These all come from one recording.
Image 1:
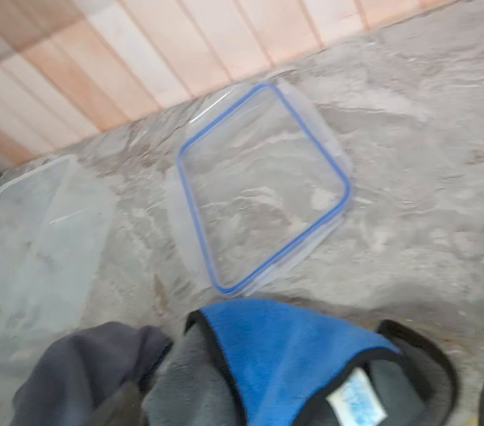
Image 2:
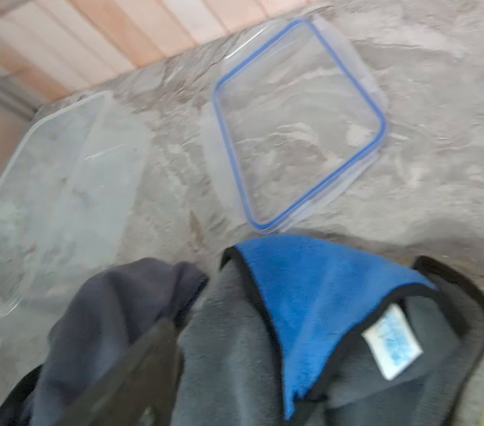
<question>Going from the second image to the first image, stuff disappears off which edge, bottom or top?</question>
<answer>Bottom.</answer>
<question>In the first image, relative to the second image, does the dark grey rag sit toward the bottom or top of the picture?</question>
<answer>Bottom.</answer>
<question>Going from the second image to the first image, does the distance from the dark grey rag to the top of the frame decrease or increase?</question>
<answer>Increase.</answer>
